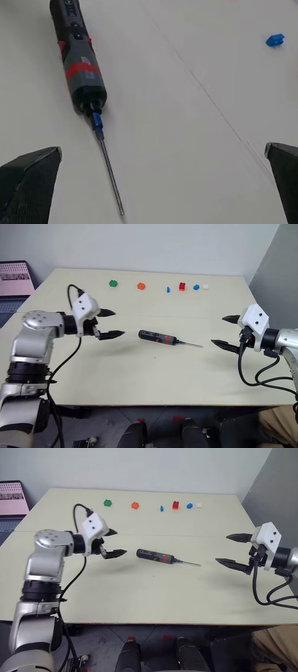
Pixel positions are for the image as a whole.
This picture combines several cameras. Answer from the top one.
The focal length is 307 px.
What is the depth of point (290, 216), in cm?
8.7
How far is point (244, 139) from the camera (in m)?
0.357
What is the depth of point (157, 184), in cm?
28.0
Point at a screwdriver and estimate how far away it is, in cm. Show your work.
Position in the image: (77, 49)
Opposite edges: (74, 107), (106, 99)
Size in pixels = sqrt((106 - 74)^2 + (107 - 99)^2) = 33 px
Real size: about 3.0 cm
Depth = focal length * real size / size in pixels = 307 * 3.0 / 33 = 27.9 cm
